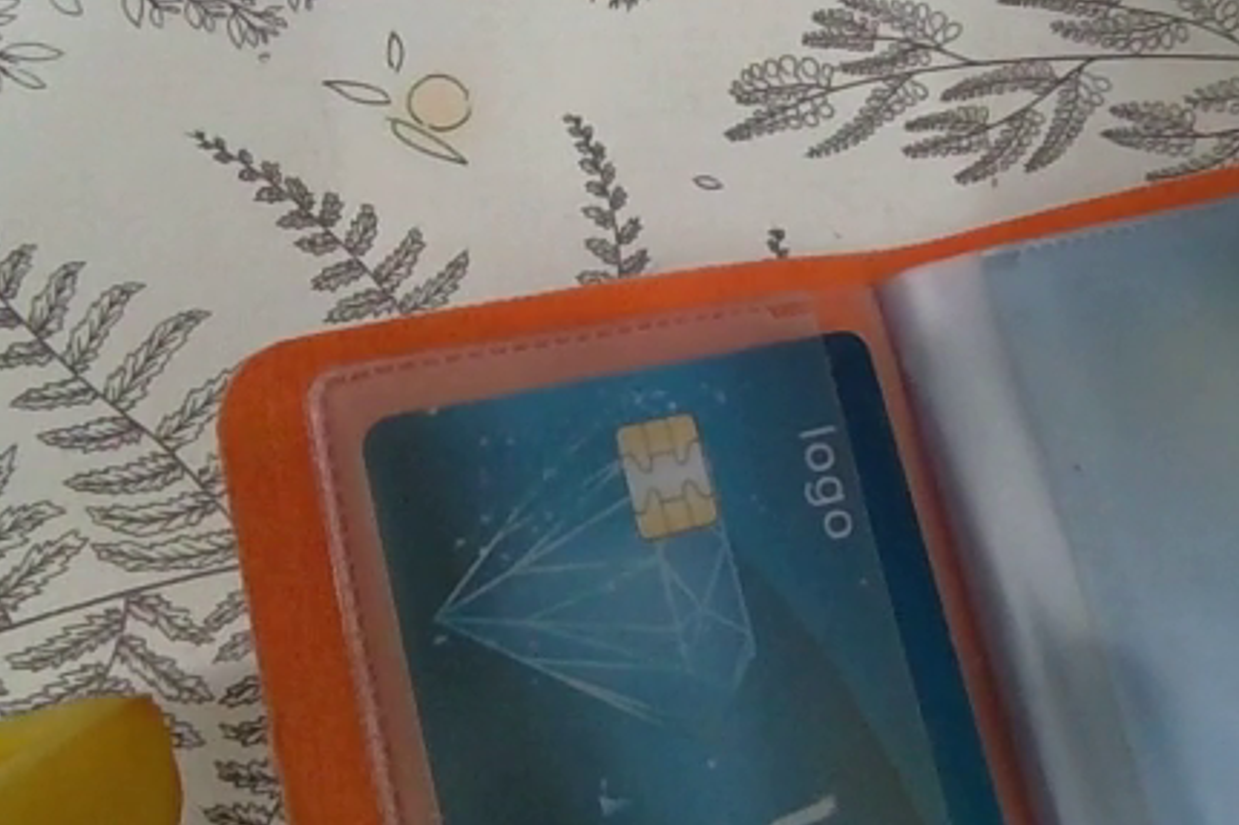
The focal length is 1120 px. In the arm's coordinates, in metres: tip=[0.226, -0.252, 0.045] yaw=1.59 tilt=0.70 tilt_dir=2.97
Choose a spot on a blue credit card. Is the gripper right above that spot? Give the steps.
Blue credit card: at (702, 740)
Where the gripper would land: (712, 729)
Error right in the image: about -0.001 m
Error up in the image: about -0.001 m
Image right, in the arm's axes = (cos(yaw), sin(yaw)) = (cos(1.59), sin(1.59)) = (-0.019, 1.000)
Image up, in the arm's axes = (-sin(yaw), cos(yaw)) = (-1.000, -0.019)
Move = error right * image right + error up * image up = -0.001 * (-0.019, 1.000) + (-0.001) * (-1.000, -0.019) = (0.001, -0.001) m
New position = tip + move = (0.226, -0.252) + (0.001, -0.001) = (0.227, -0.253) m
Length of the move = sqrt(0.001^2 + (-0.001)^2) = 0.001 m
Lined up (within 0.02 m)? 0.001 < 0.02, so yes
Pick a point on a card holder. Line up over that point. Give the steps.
Card holder: at (1200, 524)
Where the gripper would land: (712, 729)
Error right in the image: about 0.053 m
Error up in the image: about 0.019 m
Image right, in the arm's axes = (cos(yaw), sin(yaw)) = (cos(1.59), sin(1.59)) = (-0.019, 1.000)
Image up, in the arm's axes = (-sin(yaw), cos(yaw)) = (-1.000, -0.019)
Move = error right * image right + error up * image up = 0.053 * (-0.019, 1.000) + 0.019 * (-1.000, -0.019) = (-0.020, 0.053) m
New position = tip + move = (0.226, -0.252) + (-0.020, 0.053) = (0.206, -0.199) m
Length of the move = sqrt((-0.020)^2 + 0.053^2) = 0.057 m
Lined up before the move (within 0.02 m)? 0.057 >= 0.02, so no
